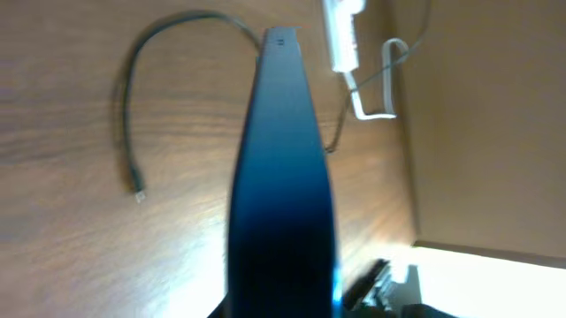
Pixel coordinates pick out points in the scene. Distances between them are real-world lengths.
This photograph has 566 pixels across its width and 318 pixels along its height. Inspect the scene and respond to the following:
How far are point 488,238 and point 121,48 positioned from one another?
101.3cm

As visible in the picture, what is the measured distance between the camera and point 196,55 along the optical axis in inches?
11.89

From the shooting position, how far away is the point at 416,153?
36.66 inches

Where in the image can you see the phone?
[282, 168]

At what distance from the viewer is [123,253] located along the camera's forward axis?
23.2 centimetres

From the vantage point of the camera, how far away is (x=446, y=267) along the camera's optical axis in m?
0.909

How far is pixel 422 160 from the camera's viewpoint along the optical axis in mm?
926

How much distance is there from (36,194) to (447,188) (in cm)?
98.1

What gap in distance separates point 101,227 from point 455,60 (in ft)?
3.095

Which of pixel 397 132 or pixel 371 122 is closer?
pixel 371 122

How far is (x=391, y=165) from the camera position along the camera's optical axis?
2.509ft

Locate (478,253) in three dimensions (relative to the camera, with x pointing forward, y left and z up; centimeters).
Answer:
(85.7, -58.9, -28.3)

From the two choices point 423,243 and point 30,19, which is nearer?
point 30,19

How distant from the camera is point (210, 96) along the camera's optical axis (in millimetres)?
314

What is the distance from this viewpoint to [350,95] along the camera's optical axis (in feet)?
1.947

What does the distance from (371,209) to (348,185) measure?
5.06 inches

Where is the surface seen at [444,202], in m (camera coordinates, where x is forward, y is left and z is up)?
(0.908, -0.511, -0.138)

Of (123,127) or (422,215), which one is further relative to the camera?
(422,215)
